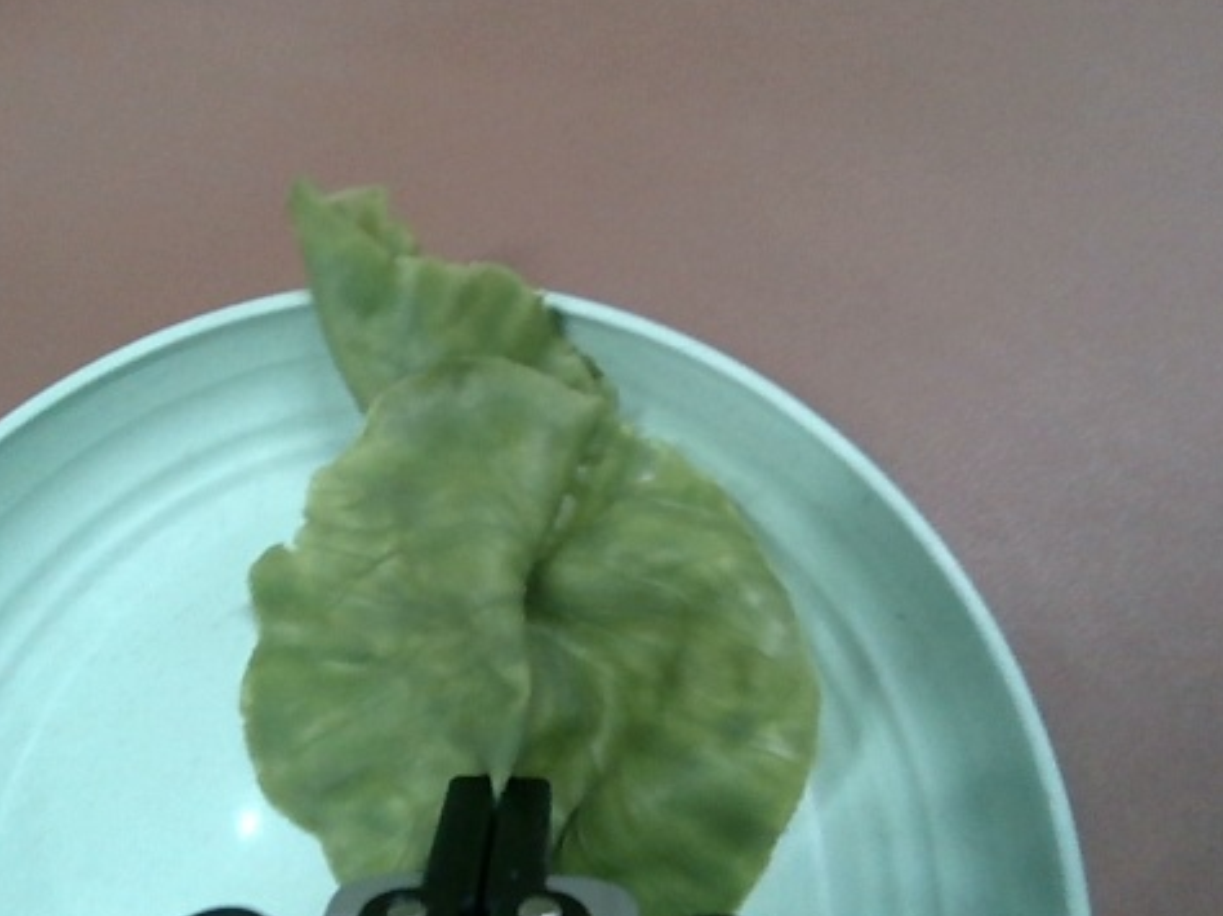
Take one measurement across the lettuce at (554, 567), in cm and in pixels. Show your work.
Actual size ≈ 8.5 cm
Opposite edges: (292, 537), (787, 594)
Size in the image = √((787 − 292)² + (594 − 537)²) = 498 px
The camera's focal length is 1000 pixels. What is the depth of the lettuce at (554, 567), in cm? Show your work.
Distance = focal length × actual size / size in the image = 1000 × 8.5 / 498 = 17.1 cm
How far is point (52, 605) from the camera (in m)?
0.176
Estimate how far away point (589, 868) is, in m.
0.156
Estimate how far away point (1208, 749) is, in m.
0.176
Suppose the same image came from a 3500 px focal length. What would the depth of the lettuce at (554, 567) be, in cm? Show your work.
Distance = focal length × actual size / size in the image = 3500 × 8.5 / 498 = 59.7 cm
